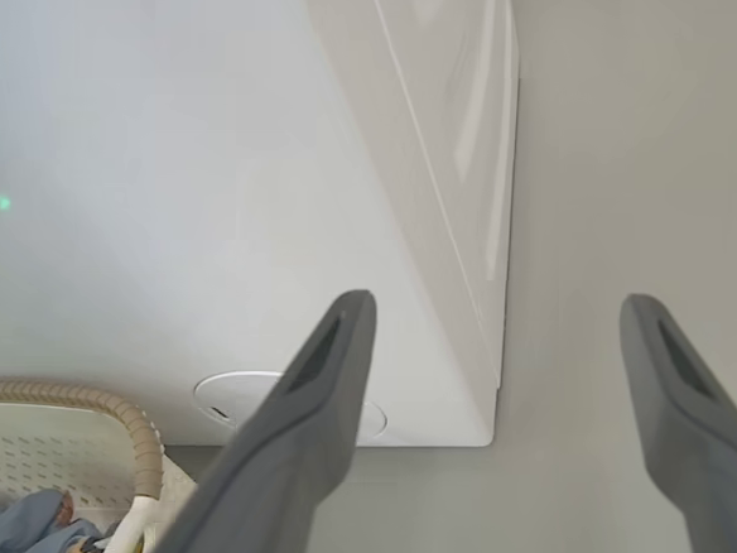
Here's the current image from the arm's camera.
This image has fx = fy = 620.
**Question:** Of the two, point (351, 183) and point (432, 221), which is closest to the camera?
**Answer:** Point (351, 183) is closer to the camera.

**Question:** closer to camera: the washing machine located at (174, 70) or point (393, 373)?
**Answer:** The washing machine located at (174, 70), it seems.

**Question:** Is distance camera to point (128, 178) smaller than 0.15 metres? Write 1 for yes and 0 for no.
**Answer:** 0

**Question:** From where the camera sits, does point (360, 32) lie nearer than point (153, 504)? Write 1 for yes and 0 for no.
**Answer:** 1

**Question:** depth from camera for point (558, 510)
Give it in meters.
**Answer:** Looks like 0.356 metres.

